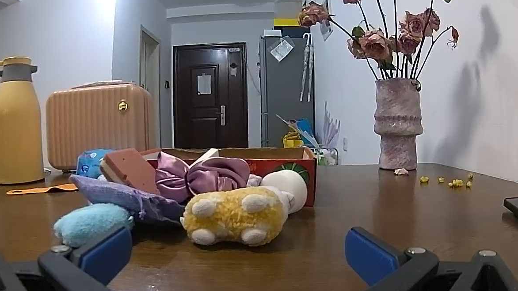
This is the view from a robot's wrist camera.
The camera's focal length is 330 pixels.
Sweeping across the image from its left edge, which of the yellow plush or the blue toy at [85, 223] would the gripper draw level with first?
The blue toy.
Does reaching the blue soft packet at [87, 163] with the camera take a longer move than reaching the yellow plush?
Yes.
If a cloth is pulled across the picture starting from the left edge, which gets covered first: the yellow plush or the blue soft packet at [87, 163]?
The blue soft packet.
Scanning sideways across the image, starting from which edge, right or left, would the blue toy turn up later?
Right.
